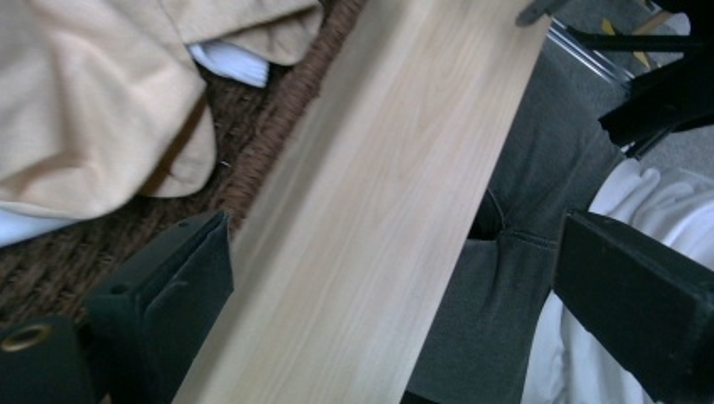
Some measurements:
(1) How far do you reckon the crumpled beige cloth @ 91,101 is from the brown wicker basket @ 278,127? Use millimetres. Digits only.
Solution: 93
(2) Quick one: depth of the pale wooden table @ 379,209? Use millimetres. Digits only.
Solution: 264
(3) The crumpled beige cloth @ 91,101 or the white shirt @ 657,202: which one is farther away from the camera?
Solution: white shirt
(4) What's the range from the camera to the brown wicker basket @ 278,127? Use millimetres. Digits only.
Solution: 188
(5) I need to know if the spot at 430,83 is closer than 140 mm to the camera.
Solution: no
(6) Depth estimate for the spot at 165,98, please. Use millimetres. Digits only.
Solution: 197
(7) Am I right that the spot at 600,243 is closer to the camera than the spot at 231,37, or not?
Solution: yes
(8) Which of these two is further from the camera: the spot at 628,69, the spot at 404,110?
Solution: spot at 628,69
